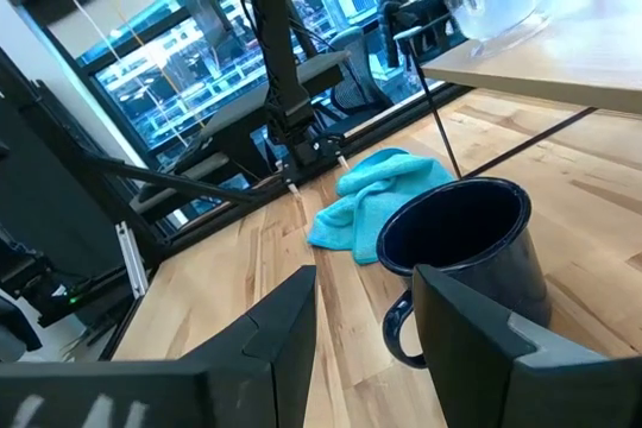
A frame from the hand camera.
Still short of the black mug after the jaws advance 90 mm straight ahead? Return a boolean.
true

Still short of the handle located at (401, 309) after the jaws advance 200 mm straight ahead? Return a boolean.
false

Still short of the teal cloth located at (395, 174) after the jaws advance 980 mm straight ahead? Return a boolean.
false

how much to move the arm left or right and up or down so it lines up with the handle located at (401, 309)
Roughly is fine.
32 mm right; 85 mm down

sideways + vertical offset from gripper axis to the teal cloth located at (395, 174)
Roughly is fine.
71 mm right; 74 mm down

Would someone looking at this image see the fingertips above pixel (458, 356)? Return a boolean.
true

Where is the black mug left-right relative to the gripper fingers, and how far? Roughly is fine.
87 mm right

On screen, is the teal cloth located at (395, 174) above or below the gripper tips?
above

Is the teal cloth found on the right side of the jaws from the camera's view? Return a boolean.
true

